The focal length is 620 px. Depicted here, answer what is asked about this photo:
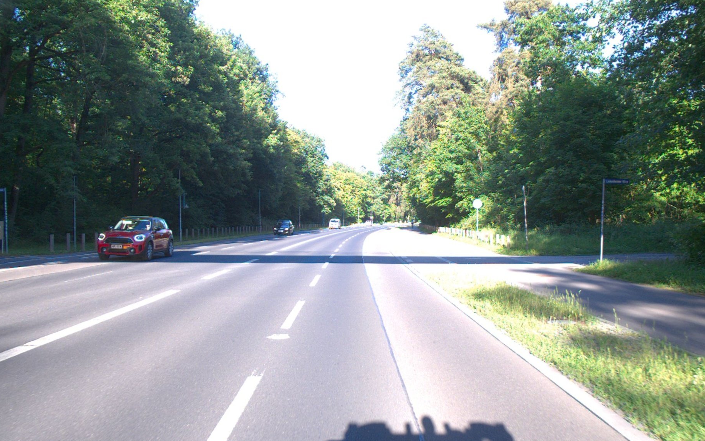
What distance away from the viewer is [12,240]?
3152 centimetres

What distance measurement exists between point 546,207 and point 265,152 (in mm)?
33798

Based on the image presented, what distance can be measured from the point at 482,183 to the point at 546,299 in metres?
47.1

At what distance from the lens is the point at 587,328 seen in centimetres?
891

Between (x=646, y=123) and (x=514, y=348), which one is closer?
(x=514, y=348)

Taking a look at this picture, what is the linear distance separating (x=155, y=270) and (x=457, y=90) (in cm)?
5648

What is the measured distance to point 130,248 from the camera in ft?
75.5

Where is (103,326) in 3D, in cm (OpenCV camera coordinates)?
(-360, 147, 909)

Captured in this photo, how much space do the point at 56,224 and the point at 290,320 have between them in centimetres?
3152

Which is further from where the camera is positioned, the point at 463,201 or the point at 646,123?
the point at 463,201

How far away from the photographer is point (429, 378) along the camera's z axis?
20.7 feet

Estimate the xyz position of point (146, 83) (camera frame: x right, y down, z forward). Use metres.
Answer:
(-8.83, -5.59, 26.86)

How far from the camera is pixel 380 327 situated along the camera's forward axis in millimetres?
9225

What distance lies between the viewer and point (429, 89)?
72.4 meters

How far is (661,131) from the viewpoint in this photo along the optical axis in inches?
776

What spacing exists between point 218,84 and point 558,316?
140 feet

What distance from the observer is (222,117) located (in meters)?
46.9

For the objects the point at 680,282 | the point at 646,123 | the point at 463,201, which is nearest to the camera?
the point at 680,282

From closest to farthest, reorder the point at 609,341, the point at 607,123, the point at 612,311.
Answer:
1. the point at 609,341
2. the point at 612,311
3. the point at 607,123

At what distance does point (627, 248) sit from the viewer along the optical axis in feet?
100

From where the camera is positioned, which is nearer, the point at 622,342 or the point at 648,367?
the point at 648,367

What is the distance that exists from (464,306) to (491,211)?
122 ft

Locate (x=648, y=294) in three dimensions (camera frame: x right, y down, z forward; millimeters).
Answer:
(6308, 1511, 13204)
